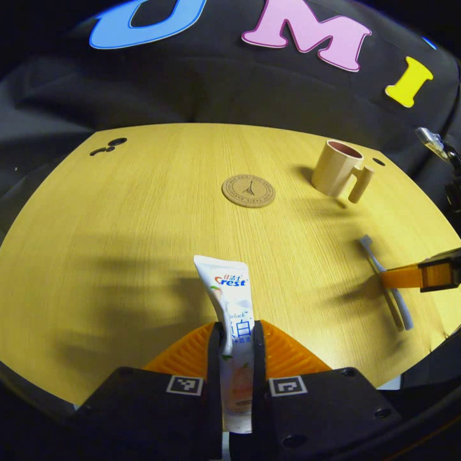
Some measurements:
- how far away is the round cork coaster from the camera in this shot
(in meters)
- ~0.335 meters
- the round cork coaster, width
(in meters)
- ~0.090 meters
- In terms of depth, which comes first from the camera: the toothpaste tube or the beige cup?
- the toothpaste tube
